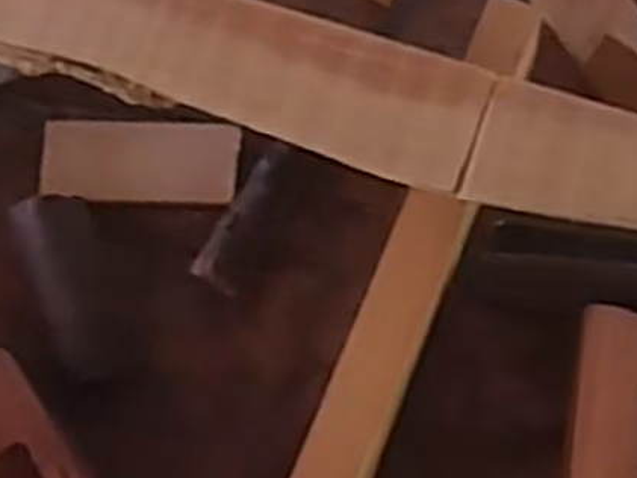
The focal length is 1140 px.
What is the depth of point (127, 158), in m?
0.618
